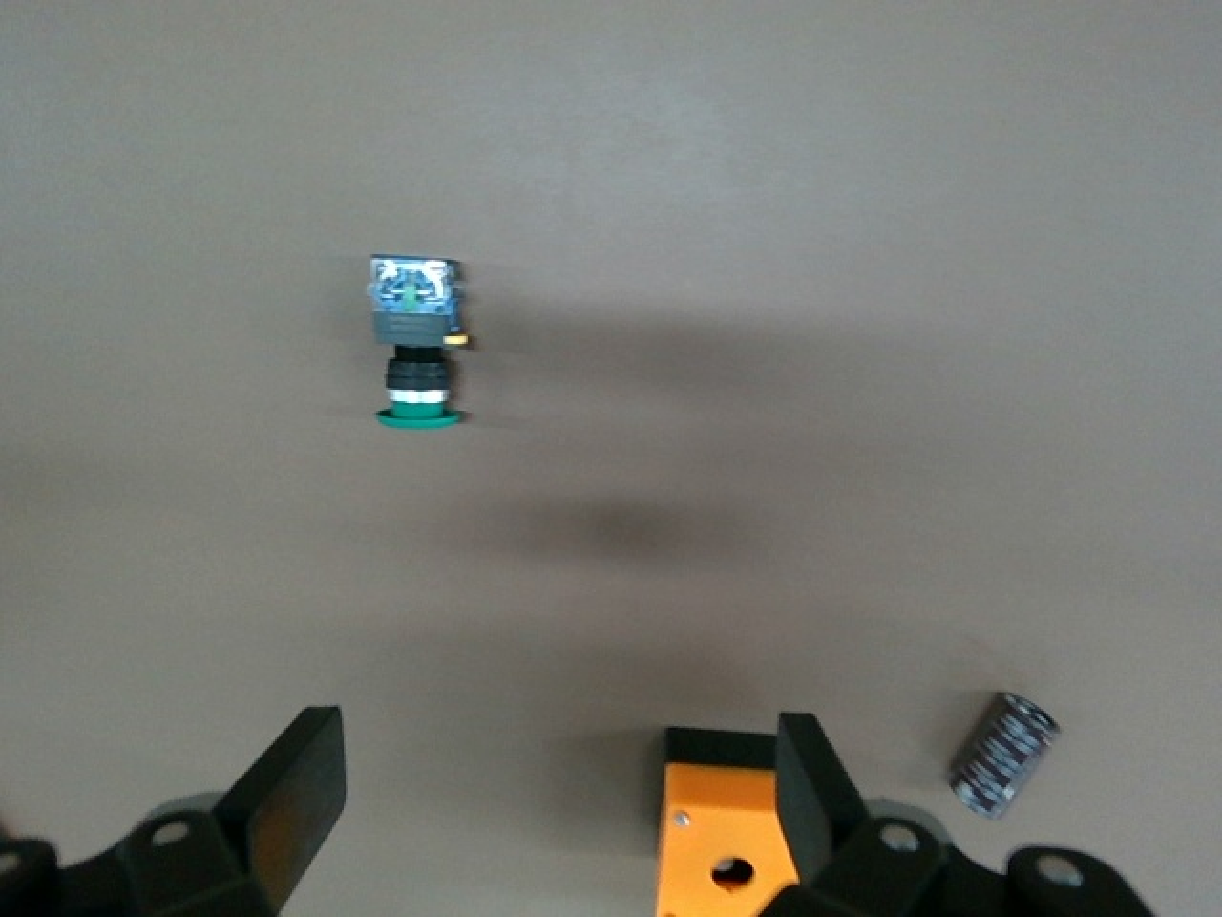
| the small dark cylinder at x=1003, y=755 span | 6.7 centimetres |
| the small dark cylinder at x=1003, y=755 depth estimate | 39.2 centimetres |
